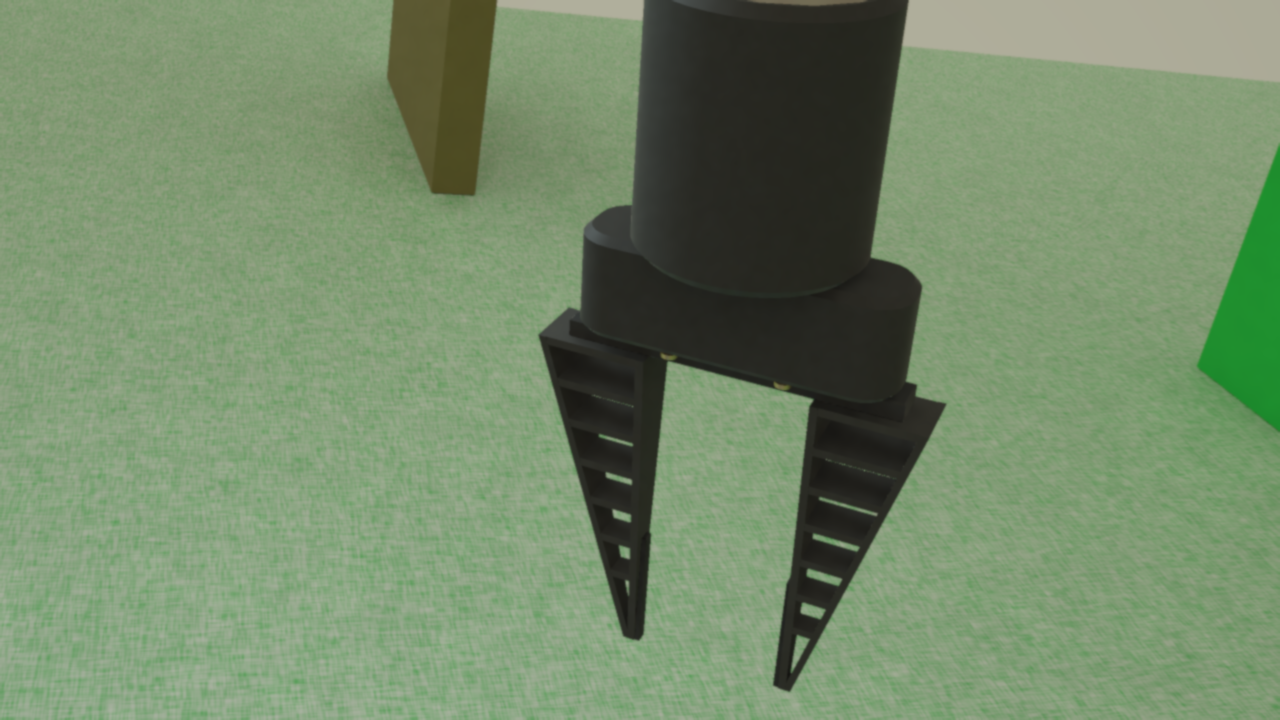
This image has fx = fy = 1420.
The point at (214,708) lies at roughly 1.54 m from the camera.
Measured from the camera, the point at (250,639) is 1.65 m away.
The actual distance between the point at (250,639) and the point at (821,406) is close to 1.39 m.
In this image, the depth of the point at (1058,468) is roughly 2.36 m.
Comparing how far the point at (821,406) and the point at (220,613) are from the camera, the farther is the point at (220,613).
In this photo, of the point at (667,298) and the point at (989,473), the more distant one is the point at (989,473).
